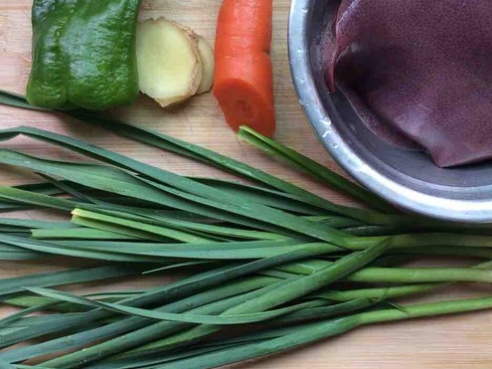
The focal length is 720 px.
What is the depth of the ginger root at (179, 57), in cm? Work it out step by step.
Endpoints: (164, 17), (164, 107)
Real size ≈ 4.9 cm
Size in pixels = 107 - 17 = 90 px
Distance from the camera = focal length * real size / size in pixels = 720 * 4.9 / 90 = 39.2 cm
